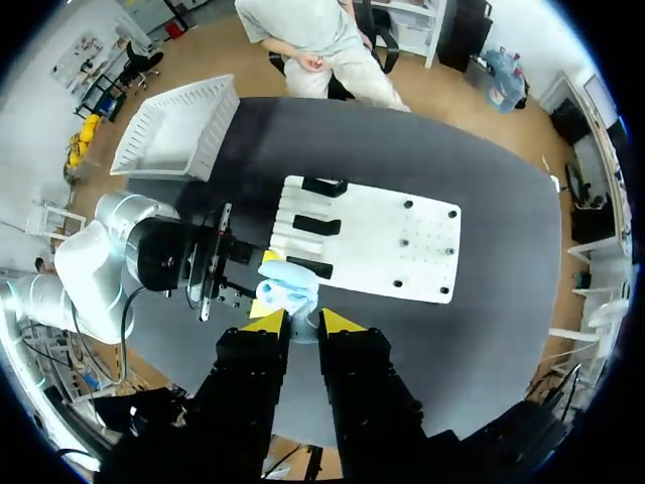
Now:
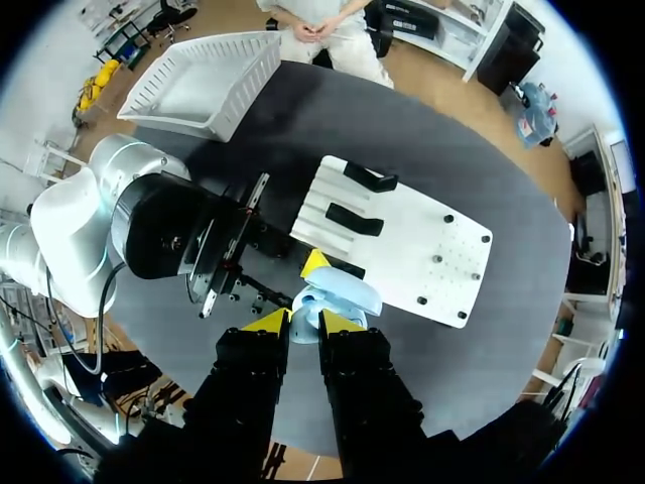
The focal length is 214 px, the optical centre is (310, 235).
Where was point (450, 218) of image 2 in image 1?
[410, 203]
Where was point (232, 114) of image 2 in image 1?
[205, 158]
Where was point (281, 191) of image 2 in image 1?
[256, 214]
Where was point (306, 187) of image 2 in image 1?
[276, 206]
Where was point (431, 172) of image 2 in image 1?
[385, 167]
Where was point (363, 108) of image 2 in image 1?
[314, 126]
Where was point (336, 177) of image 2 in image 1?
[298, 193]
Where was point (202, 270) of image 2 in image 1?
[194, 282]
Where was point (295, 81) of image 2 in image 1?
[254, 116]
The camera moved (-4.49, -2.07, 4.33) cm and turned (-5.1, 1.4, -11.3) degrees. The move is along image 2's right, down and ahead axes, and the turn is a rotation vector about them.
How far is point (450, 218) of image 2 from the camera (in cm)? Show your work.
Match in image 1: (410, 203)
Lens distortion: too large to triangulate
Depth by eye: about 25.1 cm
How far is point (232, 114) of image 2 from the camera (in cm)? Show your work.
Match in image 1: (205, 158)
Lens distortion: too large to triangulate
Depth by eye: about 28.3 cm
